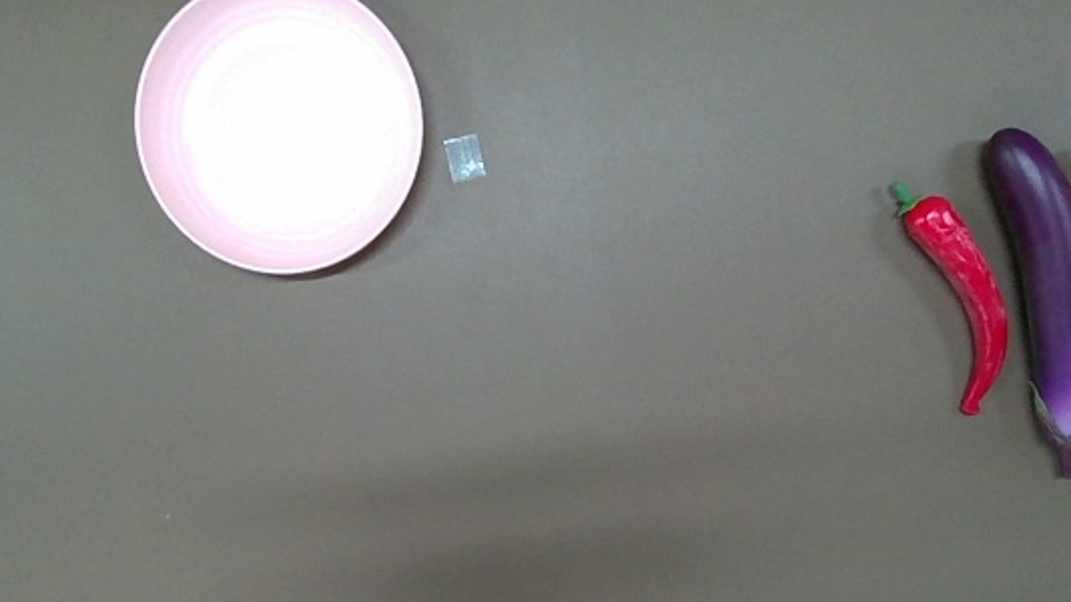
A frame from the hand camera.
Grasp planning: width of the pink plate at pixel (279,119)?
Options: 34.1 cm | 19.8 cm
19.8 cm
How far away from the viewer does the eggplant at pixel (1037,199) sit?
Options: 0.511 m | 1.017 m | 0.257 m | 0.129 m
0.511 m
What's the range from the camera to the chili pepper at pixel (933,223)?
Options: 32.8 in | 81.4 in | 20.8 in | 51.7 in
20.8 in
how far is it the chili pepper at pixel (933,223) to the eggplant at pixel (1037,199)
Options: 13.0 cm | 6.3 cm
6.3 cm
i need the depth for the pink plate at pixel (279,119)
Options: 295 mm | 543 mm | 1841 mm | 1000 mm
543 mm
